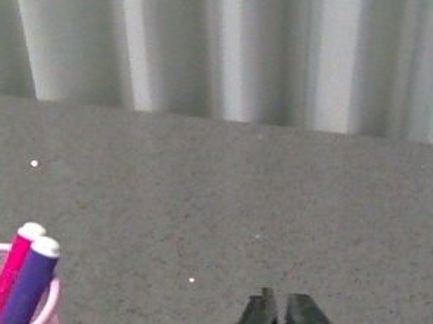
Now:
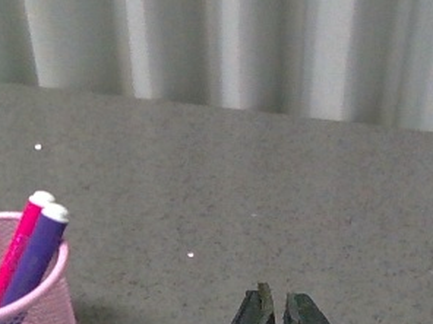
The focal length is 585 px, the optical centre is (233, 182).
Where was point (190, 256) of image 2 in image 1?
[191, 281]
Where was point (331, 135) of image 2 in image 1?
[336, 148]
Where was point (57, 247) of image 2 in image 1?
[48, 283]
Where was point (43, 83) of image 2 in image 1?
[40, 96]
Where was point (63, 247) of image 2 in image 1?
[55, 283]
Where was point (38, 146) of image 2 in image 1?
[35, 163]
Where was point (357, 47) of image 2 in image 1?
[363, 58]
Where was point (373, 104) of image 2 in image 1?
[380, 115]
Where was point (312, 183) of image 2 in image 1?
[317, 200]
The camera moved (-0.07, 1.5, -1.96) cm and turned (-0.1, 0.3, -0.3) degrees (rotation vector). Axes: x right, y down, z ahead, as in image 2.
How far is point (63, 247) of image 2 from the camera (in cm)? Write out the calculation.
Same point in image 1: (55, 283)
Lens distortion: small
Without the rotation = (55, 283) rotated by (0.1, -0.3, 0.3) degrees = (51, 281)
Shift in y = 281 - 247 = 34 px
Pixels from centre = 281 - 182 = 99 px
Depth = (focal length · move down - pixels from centre · move ahead) / shift = (585 · 1.5 - 99 · (-1.96)) / 34 = (877.5 - (-194.04)) / 34 = 1071.54 / 34 = 31.5 cm
